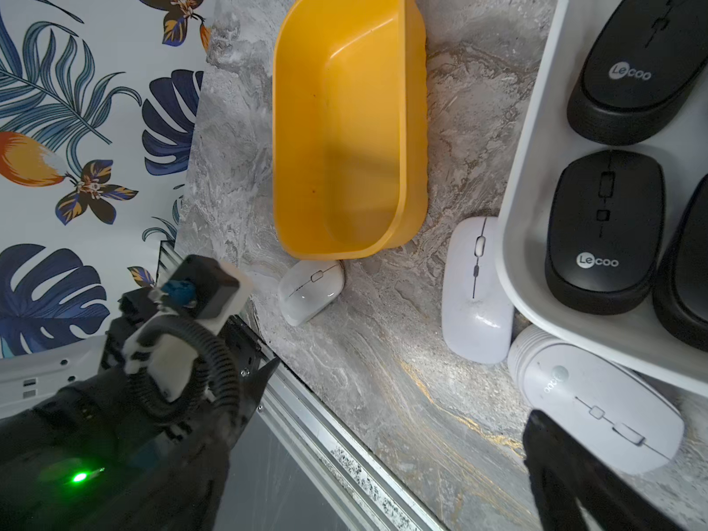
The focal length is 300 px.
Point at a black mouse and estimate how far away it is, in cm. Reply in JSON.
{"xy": [658, 41], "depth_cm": 16.6}
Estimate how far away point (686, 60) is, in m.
0.161
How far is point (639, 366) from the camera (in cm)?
14.6
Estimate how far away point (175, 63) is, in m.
0.553
